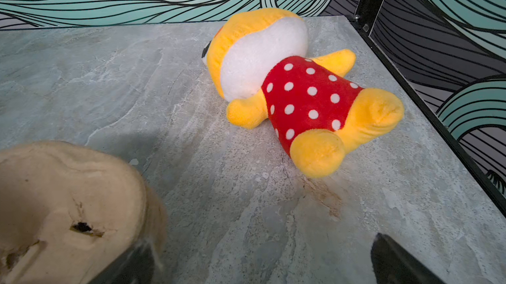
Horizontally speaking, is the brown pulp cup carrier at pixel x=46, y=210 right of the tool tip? no
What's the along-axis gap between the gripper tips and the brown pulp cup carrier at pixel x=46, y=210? 0.037 meters
